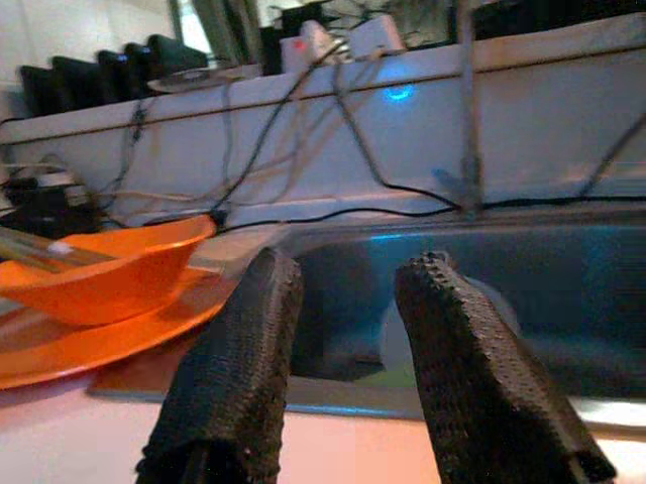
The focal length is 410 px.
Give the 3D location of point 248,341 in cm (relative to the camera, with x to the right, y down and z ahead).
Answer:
(-1.2, 1.7, 6.7)

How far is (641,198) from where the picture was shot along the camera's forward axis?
0.549 meters

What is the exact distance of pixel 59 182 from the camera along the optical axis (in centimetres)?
71.9

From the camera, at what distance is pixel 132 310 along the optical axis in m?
0.334

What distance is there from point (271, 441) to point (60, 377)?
0.268 metres

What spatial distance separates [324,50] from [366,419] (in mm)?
562

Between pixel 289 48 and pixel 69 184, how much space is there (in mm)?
461

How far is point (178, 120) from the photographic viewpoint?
69.4cm

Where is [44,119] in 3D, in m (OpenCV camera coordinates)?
(-0.524, -0.221, 0.764)

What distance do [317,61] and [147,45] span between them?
338mm

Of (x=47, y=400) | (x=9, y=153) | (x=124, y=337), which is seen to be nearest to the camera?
(x=47, y=400)

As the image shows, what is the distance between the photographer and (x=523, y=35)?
518mm

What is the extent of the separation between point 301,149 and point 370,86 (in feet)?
0.484

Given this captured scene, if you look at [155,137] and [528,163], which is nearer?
[528,163]

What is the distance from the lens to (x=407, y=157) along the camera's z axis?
625mm

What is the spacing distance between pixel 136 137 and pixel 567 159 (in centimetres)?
69.8

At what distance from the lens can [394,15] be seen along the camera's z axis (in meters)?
0.576

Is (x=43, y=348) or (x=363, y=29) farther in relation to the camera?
(x=363, y=29)

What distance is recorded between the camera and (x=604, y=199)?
563mm

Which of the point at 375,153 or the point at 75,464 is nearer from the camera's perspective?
the point at 75,464

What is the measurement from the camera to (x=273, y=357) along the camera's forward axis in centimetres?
6.6

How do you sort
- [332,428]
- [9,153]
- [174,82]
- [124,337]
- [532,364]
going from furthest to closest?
[9,153]
[174,82]
[124,337]
[332,428]
[532,364]

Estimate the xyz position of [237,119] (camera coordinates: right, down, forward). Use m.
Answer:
(-0.138, -0.191, 0.661)
